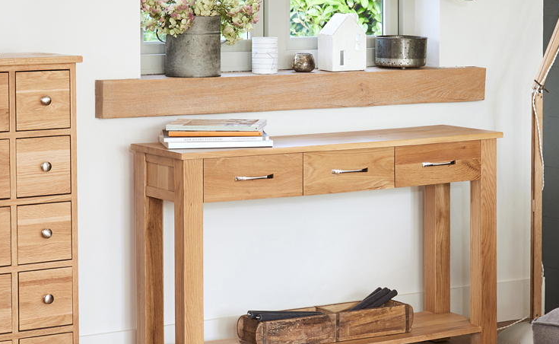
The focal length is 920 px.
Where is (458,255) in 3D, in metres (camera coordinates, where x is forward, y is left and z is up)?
(4.10, -0.81, -0.37)

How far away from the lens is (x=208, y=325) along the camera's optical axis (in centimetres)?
357

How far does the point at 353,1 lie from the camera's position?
4.02 metres

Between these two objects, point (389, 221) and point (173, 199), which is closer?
point (173, 199)

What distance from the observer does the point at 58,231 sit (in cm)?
293

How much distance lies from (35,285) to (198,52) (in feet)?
3.49

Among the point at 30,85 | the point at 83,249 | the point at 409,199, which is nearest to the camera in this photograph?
the point at 30,85

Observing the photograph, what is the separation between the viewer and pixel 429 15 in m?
4.04

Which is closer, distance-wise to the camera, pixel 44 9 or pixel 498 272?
pixel 44 9

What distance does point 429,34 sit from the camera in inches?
160

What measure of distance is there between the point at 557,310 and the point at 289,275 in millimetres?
1336

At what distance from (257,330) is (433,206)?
1.05 meters

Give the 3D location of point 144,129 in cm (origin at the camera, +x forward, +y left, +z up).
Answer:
(342, 49, 15)

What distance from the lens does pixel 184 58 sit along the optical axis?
3.44 m

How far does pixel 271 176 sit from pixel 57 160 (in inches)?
28.3

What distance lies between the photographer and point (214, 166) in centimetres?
308

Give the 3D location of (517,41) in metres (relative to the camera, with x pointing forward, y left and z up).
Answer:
(4.15, -1.08, 0.59)

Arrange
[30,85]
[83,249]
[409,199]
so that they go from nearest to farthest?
[30,85] < [83,249] < [409,199]

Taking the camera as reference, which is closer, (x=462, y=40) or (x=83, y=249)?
(x=83, y=249)

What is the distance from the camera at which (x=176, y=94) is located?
3413 millimetres

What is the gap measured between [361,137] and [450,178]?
0.38 metres

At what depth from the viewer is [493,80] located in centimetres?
411

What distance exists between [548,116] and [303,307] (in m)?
1.46
